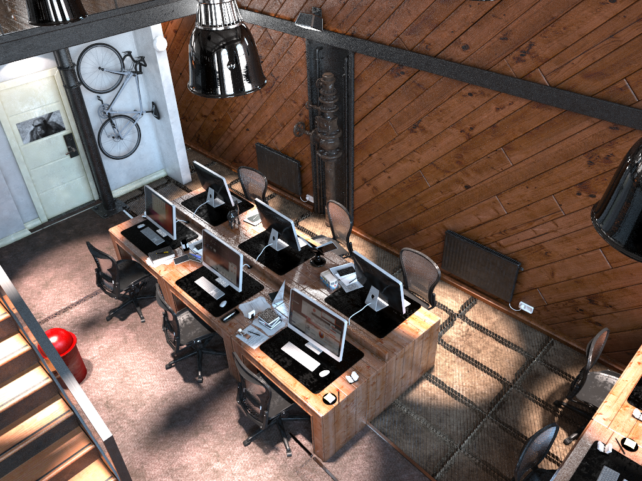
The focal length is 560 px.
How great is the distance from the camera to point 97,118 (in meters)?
8.66

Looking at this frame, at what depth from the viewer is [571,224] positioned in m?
5.79

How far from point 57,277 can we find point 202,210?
225cm

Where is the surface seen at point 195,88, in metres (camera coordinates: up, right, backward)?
(0.83, -0.69, -3.04)

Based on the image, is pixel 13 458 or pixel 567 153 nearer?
pixel 13 458

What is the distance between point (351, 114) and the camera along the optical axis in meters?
7.29

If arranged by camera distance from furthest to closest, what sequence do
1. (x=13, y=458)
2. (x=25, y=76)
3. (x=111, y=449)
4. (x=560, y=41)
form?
(x=25, y=76) > (x=560, y=41) > (x=13, y=458) > (x=111, y=449)

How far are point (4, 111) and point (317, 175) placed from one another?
450 centimetres

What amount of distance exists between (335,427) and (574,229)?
10.4 feet

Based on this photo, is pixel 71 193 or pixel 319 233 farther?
pixel 71 193

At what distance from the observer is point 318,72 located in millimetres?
7470

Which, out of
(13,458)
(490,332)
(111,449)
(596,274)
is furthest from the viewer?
(490,332)

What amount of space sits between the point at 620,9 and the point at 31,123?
7581 millimetres

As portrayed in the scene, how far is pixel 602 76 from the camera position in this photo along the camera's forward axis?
4.92 m

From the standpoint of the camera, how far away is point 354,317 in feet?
19.3

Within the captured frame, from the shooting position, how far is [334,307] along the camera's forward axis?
604cm

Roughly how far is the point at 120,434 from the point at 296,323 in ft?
7.04

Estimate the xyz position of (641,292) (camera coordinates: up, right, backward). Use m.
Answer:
(-0.52, 3.21, -5.58)

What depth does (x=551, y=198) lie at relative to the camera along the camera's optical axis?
5.82 meters

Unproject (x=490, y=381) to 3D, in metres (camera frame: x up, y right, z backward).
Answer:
(-1.54, 1.86, -6.10)

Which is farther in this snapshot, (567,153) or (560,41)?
(567,153)

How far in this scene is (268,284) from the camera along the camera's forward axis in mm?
6386

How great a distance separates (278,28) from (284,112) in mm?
1247
